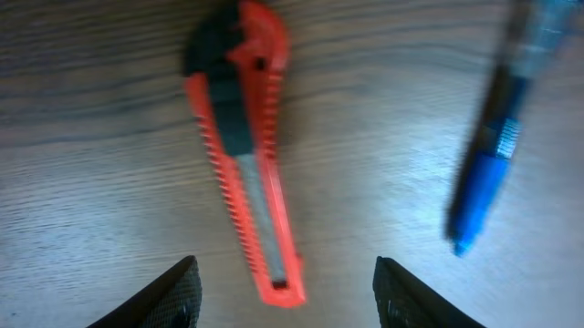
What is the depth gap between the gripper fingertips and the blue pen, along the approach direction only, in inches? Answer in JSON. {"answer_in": 1.8}
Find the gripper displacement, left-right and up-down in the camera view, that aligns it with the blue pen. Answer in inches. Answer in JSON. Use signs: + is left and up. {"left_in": -3.5, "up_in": 2.6}
